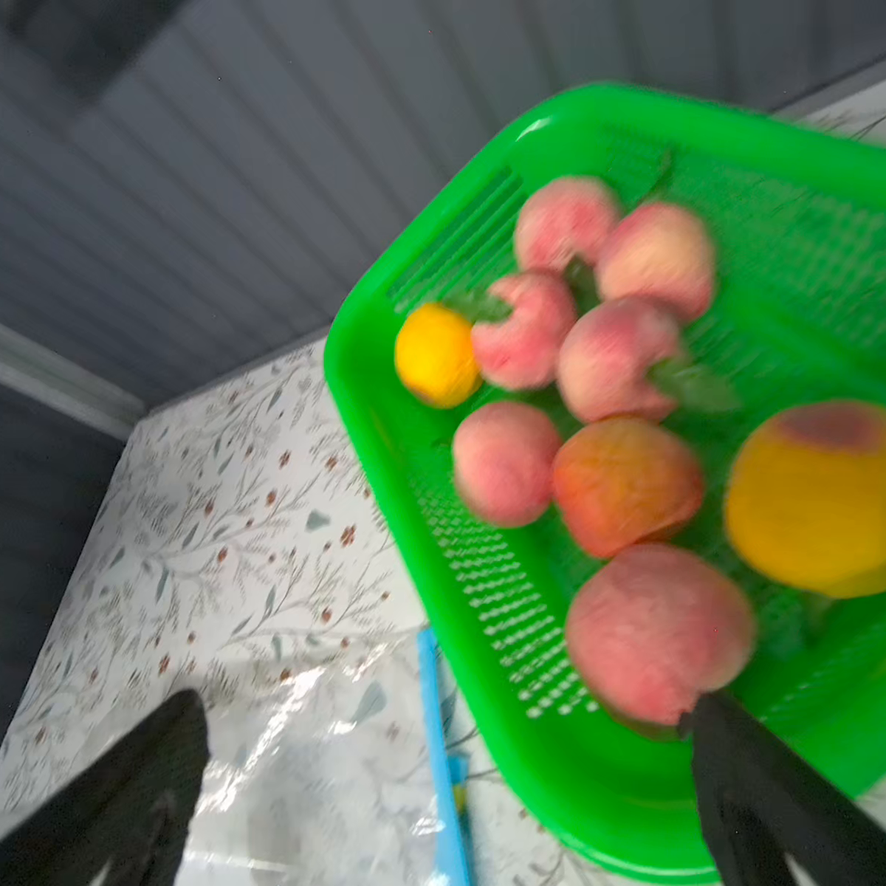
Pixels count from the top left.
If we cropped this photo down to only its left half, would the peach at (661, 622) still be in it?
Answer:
no
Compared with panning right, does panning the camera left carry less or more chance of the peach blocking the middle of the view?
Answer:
less
